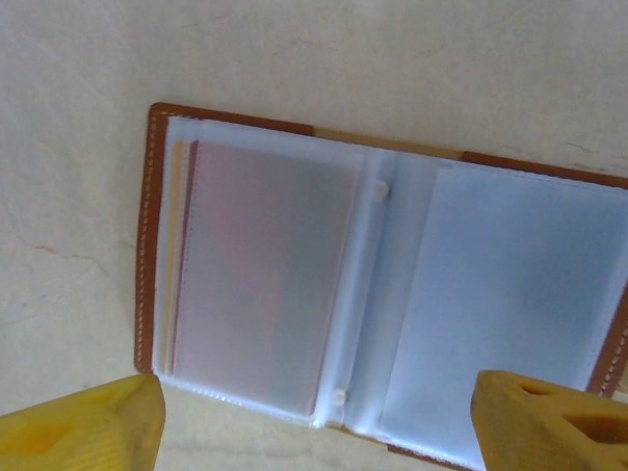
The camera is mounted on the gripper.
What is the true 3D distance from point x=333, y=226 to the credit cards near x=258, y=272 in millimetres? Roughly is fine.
Best guess: 31 mm.
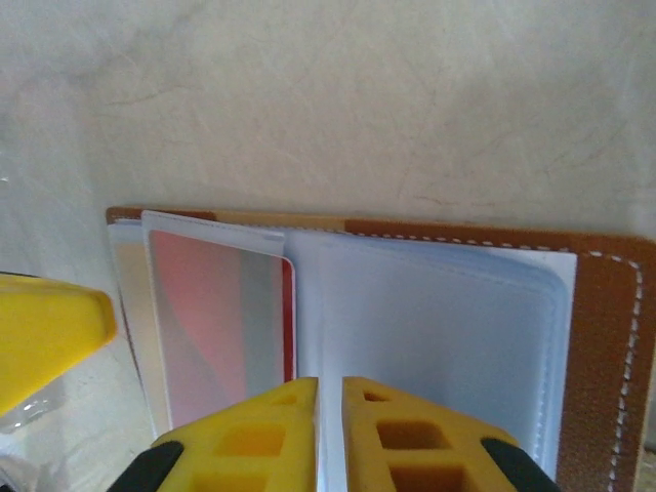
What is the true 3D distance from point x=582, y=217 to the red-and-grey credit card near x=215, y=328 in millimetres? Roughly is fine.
Best guess: 106 mm.
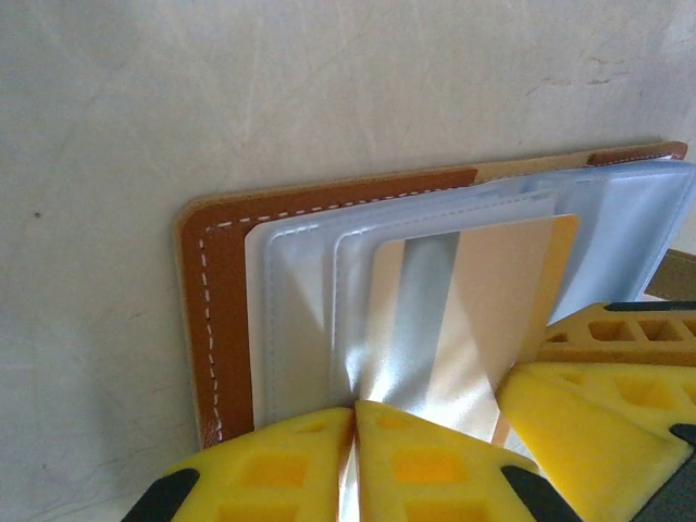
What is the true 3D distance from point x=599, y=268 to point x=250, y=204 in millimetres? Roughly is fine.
Best guess: 112 mm.
